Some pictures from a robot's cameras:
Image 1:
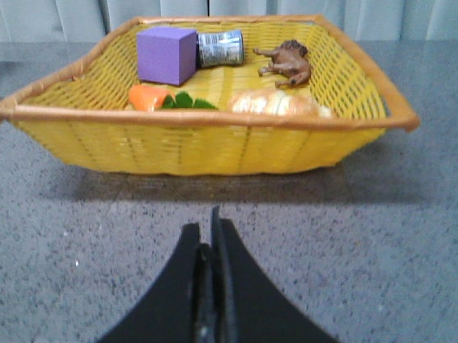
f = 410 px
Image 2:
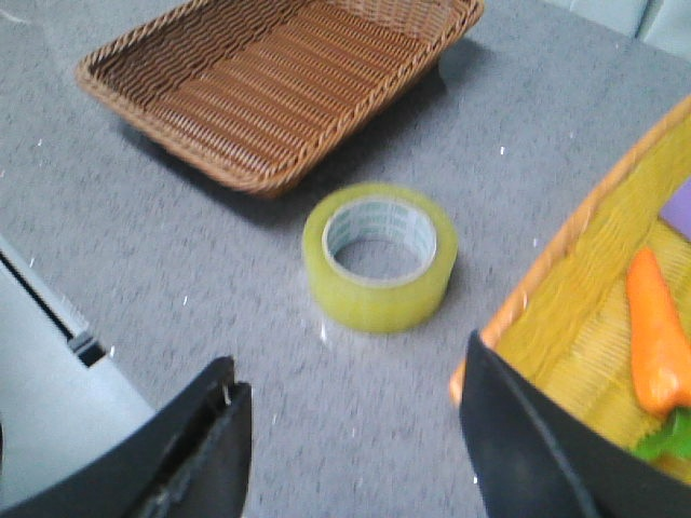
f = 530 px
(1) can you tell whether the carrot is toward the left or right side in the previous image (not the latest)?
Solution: Left.
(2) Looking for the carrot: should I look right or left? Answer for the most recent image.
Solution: Right.
